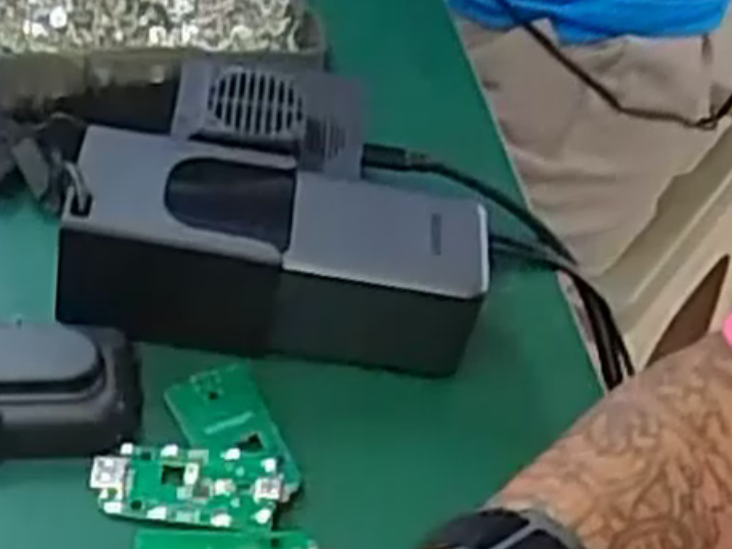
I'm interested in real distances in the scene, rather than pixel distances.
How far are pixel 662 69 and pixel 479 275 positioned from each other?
15.79 inches

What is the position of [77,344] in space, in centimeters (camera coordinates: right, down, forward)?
(-10.3, 2.5, 43.8)

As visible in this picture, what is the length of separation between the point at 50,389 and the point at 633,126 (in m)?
0.495

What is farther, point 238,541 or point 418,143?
point 418,143

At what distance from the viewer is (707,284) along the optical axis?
103.7 centimetres

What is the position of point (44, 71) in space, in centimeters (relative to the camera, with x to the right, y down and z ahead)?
(-13.8, -8.7, 52.9)

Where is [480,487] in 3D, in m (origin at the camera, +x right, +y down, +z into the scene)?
(0.040, 0.076, 0.448)

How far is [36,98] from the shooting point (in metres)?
0.534

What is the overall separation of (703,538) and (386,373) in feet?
0.484

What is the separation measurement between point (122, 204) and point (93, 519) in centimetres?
11.2

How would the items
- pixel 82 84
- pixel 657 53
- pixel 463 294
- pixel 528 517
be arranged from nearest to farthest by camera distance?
1. pixel 528 517
2. pixel 463 294
3. pixel 82 84
4. pixel 657 53

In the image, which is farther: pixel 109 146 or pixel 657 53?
pixel 657 53

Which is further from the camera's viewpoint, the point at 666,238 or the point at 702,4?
the point at 666,238

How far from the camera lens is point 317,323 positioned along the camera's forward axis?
472 mm

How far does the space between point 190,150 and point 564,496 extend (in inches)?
7.81

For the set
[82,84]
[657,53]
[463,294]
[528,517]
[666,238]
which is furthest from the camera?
[666,238]

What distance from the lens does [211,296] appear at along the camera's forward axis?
46.4 centimetres

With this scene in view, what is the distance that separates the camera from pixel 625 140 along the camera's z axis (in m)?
0.815

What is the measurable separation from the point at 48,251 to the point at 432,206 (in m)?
0.155

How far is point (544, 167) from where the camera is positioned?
2.637 ft

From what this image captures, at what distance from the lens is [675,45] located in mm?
815

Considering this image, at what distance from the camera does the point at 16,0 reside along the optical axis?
1.899ft

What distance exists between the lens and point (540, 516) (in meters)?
0.357
